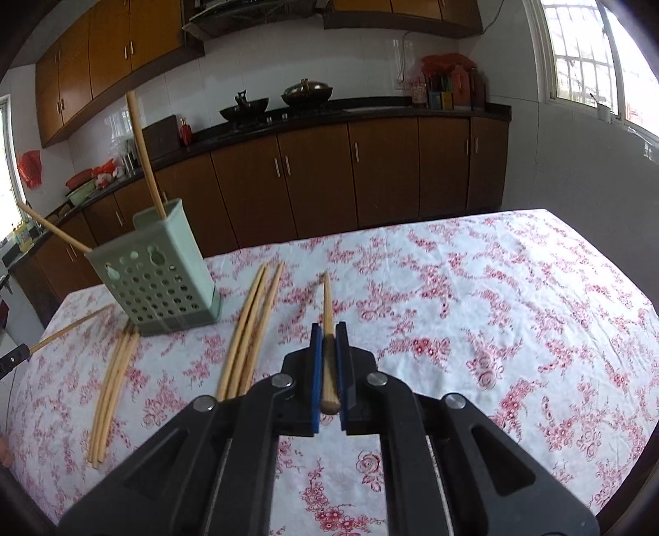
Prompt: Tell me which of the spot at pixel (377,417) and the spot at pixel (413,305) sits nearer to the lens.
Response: That would be the spot at pixel (377,417).

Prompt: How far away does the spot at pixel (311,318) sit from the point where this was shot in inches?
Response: It's roughly 10.6 inches from the lens.

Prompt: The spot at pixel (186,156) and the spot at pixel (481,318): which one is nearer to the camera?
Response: The spot at pixel (481,318), I think.

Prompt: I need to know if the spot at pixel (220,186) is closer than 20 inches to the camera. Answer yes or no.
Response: No.

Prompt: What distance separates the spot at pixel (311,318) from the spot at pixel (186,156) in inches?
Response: 51.4 inches or so.

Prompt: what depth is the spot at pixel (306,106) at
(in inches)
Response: Depth: 49.3 inches.

